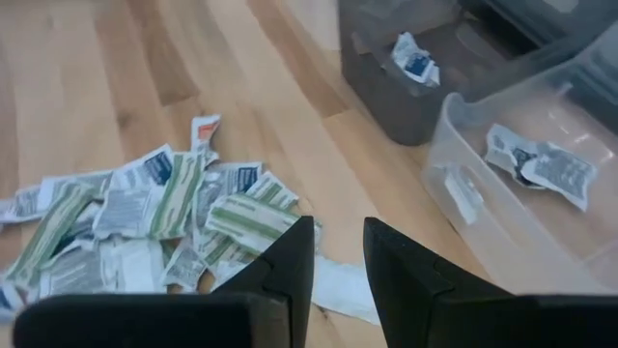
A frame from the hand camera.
the white packet at pixel (205, 125) left-right relation to gripper: Left
range to the white packet at pixel (205, 125): 289 mm
the green-striped packet at pixel (78, 193) offset from gripper (L/R): Left by 197 mm
